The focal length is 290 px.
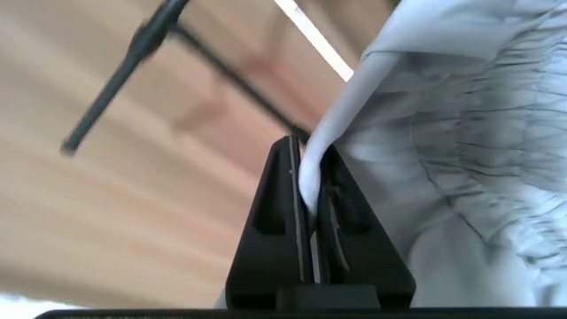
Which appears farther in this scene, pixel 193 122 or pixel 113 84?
pixel 193 122

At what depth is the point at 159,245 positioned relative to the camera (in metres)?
1.031

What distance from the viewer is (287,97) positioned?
2.635 feet

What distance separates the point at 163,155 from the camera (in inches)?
31.59

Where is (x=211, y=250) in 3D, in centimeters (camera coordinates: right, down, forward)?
(-26.5, 34.3, 112.1)

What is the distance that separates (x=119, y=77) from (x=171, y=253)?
0.826 metres

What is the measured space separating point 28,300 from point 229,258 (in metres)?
0.681

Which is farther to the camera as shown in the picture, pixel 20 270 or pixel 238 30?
pixel 20 270

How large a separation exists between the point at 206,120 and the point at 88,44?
0.298 m

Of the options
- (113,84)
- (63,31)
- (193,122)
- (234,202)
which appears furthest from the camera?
(234,202)

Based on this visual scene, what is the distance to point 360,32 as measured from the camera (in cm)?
69.4

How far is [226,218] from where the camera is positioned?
1027mm

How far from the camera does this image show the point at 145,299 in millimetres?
1201

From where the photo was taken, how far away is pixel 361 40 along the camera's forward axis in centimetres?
69.7

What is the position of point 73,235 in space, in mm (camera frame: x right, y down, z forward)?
(-643, 227, 891)

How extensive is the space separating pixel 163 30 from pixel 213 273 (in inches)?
42.26

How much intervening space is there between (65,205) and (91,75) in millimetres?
432

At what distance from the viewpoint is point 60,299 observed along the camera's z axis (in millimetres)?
1031

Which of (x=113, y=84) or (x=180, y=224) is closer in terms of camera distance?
(x=113, y=84)

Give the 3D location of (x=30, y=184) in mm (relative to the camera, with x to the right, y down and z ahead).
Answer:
(-663, 60, 762)

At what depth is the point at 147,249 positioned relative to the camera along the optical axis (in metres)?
1.025

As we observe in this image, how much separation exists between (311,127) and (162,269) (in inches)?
31.37

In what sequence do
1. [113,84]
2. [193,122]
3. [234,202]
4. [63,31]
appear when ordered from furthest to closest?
[234,202]
[193,122]
[63,31]
[113,84]
